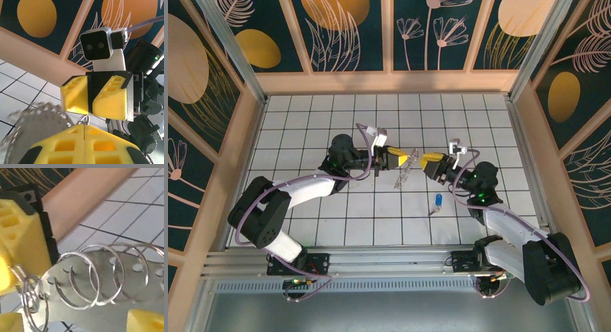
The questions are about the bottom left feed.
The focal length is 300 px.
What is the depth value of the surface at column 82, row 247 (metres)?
0.701 meters

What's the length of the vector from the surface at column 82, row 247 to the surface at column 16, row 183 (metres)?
0.257 meters

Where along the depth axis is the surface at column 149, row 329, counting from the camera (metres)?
0.079 meters

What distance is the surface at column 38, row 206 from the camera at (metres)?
0.223 meters

